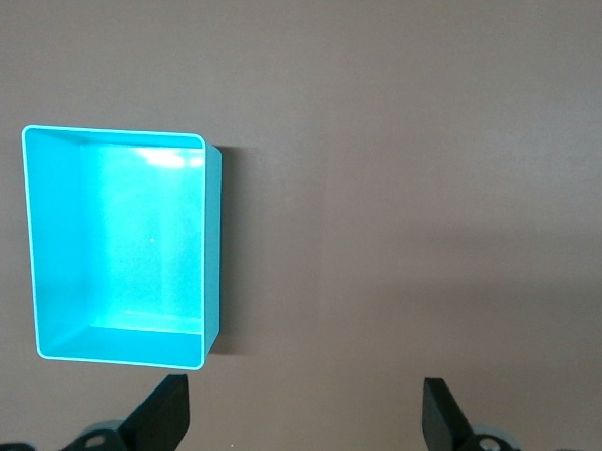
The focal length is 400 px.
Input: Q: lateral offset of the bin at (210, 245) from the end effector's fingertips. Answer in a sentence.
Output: The lateral move that lines the hand up with the bin at (210, 245) is 0.165 metres to the left.
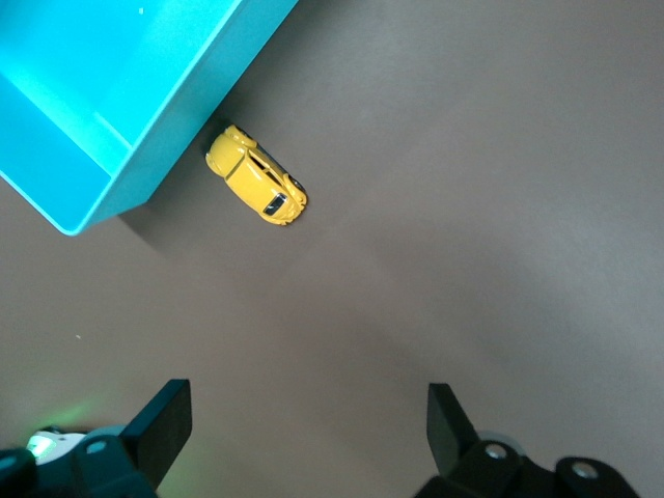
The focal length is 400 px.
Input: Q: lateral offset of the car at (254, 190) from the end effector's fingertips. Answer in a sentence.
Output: The lateral move that lines the hand up with the car at (254, 190) is 0.064 metres to the left.
